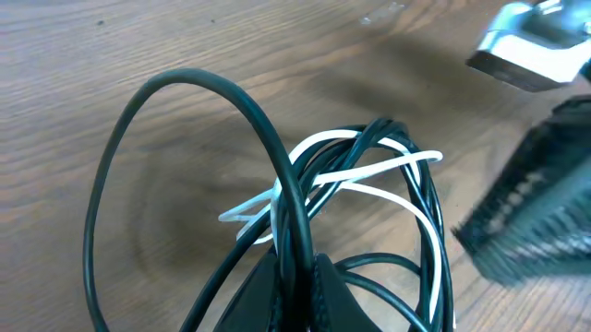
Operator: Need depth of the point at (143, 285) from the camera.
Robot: It's about 22.6 centimetres away.
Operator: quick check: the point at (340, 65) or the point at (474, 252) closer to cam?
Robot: It looks like the point at (474, 252) is nearer.
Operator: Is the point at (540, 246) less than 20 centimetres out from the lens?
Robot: yes
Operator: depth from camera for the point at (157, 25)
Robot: Roughly 33.7 centimetres.
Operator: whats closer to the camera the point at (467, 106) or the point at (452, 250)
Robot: Going with the point at (452, 250).
